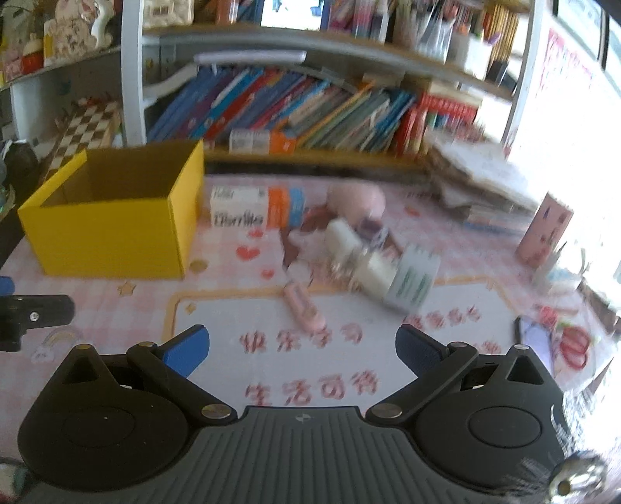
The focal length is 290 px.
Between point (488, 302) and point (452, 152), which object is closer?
point (488, 302)

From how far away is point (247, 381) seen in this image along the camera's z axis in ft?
0.877

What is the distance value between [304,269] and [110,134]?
20.84 inches

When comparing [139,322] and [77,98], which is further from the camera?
[77,98]

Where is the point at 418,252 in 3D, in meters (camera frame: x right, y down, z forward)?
(0.139, -0.007, 0.324)

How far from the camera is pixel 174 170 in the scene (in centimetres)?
46.4

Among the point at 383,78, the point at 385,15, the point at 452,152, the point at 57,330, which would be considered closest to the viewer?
the point at 57,330

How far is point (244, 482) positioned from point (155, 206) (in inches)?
11.91

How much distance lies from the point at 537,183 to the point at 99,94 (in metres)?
1.341

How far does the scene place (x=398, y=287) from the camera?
323 millimetres

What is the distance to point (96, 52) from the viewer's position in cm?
38.2

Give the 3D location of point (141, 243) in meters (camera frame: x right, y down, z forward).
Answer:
(-0.191, -0.018, 0.310)

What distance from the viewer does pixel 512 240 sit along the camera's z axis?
57.0 centimetres

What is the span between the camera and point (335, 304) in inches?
14.21

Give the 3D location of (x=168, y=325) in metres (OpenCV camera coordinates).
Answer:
(-0.152, 0.077, 0.303)

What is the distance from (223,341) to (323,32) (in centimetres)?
58.9

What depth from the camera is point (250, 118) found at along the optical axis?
0.618 metres

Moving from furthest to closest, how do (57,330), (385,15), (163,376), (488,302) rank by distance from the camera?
(385,15) → (488,302) → (57,330) → (163,376)

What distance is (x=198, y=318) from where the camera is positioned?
318 mm

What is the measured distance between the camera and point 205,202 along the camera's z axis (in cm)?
50.6

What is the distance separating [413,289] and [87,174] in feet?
1.898

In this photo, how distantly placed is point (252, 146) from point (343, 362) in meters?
0.500

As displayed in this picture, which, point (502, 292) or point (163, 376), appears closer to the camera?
point (163, 376)
